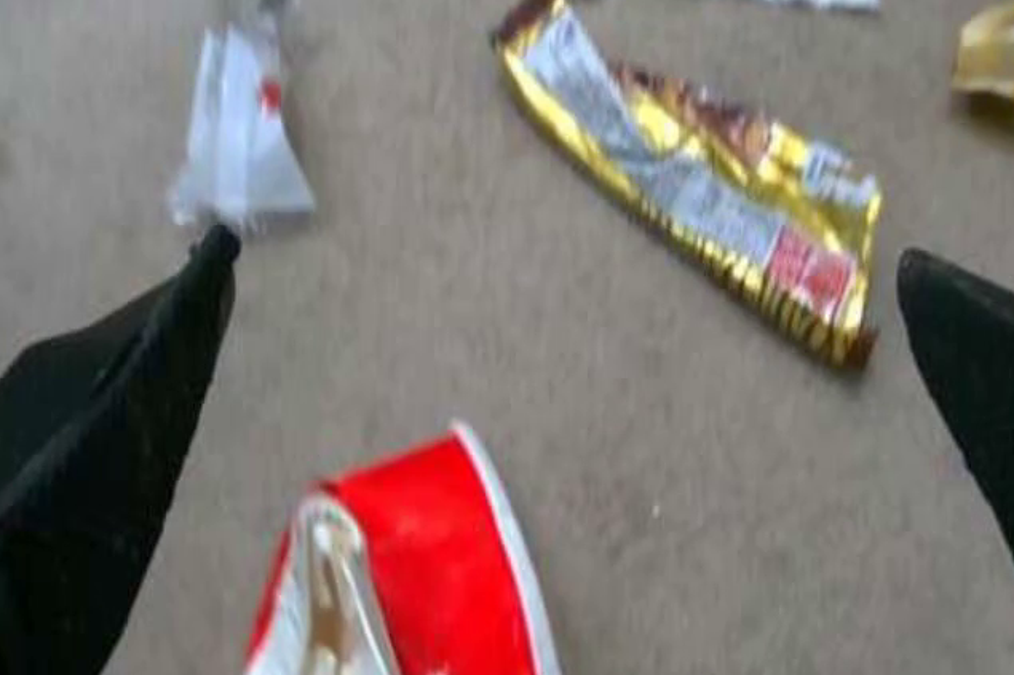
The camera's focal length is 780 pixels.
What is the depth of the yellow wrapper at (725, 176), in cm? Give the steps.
Actual span: about 18.8 cm
Endpoints: (511, 13), (868, 285)
Span in the image = sqrt((868 - 511)^2 + (285 - 13)^2) = 449 px
Distance = focal length * actual span / span in the image = 780 * 18.8 / 449 = 32.7 cm
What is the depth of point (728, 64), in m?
0.40
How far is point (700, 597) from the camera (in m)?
0.24
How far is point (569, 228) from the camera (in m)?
0.33
